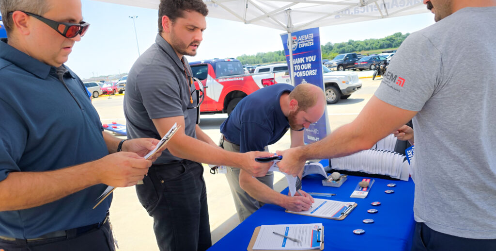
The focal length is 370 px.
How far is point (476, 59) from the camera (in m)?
0.752
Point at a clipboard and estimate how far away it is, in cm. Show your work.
Location: (149, 155)
Edges: (93, 208), (180, 125)
Apparent size = √((180 - 93)² + (208 - 125)²) = 120 px
True size ≈ 28.6 cm
Depth = focal length · true size / apparent size = 370 · 28.6 / 120 = 88.2 cm
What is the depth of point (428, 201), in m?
0.846
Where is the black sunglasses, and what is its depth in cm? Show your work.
Location: (63, 26)
Edges: (11, 12), (85, 32)
Apparent size = √((85 - 11)² + (32 - 12)²) = 77 px
True size ≈ 17.6 cm
Depth = focal length · true size / apparent size = 370 · 17.6 / 77 = 84.6 cm
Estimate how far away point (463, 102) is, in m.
0.773
